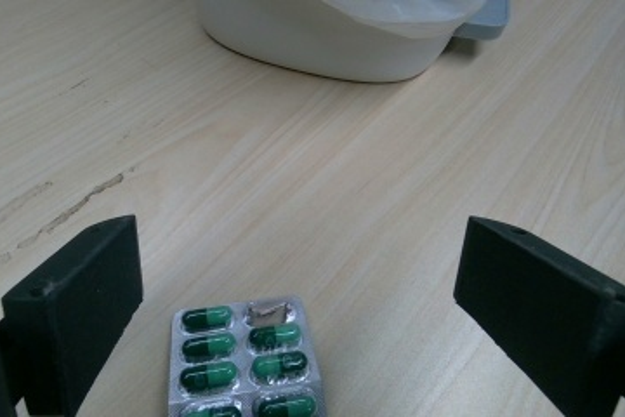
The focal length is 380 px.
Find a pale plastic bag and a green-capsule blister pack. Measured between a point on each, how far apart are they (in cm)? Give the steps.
Pale plastic bag: at (417, 19), depth: about 18.3 cm
Green-capsule blister pack: at (243, 370), depth: about 14.6 cm
Gap in the image plane: about 17.6 cm
Depth gap = 18.3 - 14.6 = 3.7 cm
Straight-line distance = sqrt(gap in the image plane^2 + depth gap^2) = sqrt(17.6^2 + 3.7^2) = 18.0 cm
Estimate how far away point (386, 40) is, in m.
0.215
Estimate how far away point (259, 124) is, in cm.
22.6
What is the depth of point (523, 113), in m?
0.239
